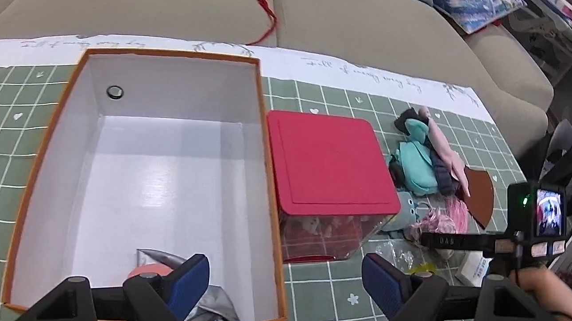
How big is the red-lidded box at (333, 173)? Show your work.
Physical size ≈ 16.2 cm
Endpoints: (327, 115), (344, 258)
Size in pixels = √((344 - 327)² + (258 - 115)²) = 144 px
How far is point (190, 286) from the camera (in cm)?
11.7
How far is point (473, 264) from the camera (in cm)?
41.2
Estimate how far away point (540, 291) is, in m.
0.253
